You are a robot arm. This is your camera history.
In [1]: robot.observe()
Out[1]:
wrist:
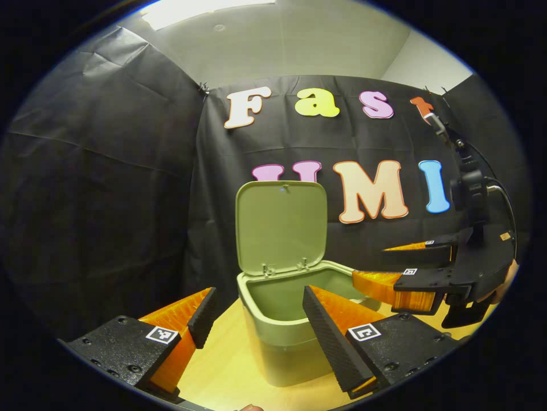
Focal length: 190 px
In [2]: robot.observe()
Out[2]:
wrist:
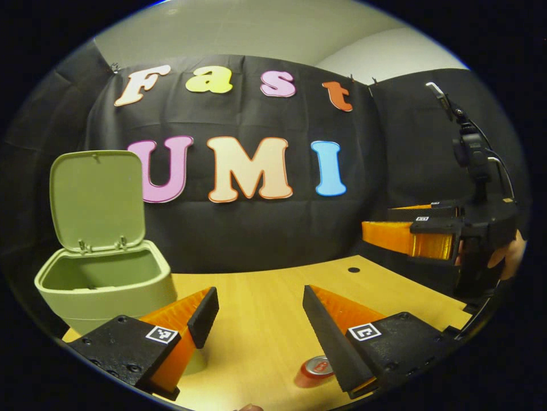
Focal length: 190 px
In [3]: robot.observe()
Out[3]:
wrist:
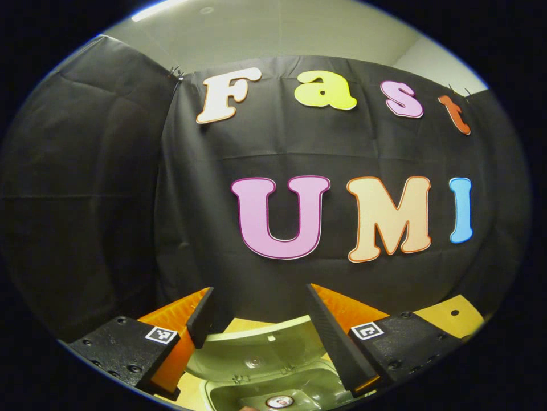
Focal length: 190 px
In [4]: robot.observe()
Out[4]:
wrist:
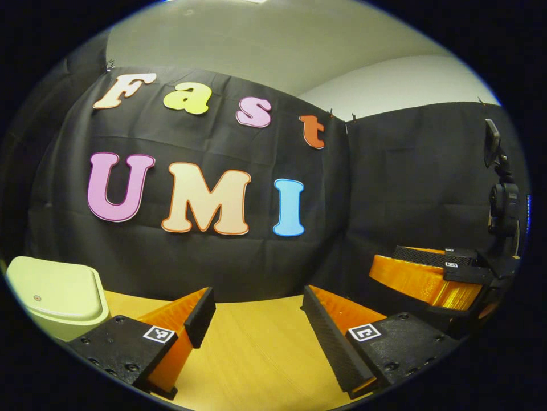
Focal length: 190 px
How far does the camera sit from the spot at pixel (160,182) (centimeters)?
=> 57.4 centimeters
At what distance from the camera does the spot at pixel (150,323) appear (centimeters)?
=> 6.4 centimeters
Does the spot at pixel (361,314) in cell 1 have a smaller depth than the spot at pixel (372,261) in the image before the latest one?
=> yes
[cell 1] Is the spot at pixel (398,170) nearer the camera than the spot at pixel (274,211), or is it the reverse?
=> the spot at pixel (274,211)
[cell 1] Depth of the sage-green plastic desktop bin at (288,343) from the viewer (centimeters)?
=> 16.5 centimeters
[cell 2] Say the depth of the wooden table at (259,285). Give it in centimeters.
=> 58.3 centimeters
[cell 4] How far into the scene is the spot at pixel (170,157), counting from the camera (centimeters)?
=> 59.9 centimeters
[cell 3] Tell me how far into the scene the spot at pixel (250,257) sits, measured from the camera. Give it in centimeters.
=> 56.7 centimeters
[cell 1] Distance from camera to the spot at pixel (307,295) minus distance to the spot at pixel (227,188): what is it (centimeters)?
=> -71.8 centimeters
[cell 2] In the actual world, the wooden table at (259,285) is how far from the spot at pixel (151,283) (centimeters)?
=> 49.9 centimeters
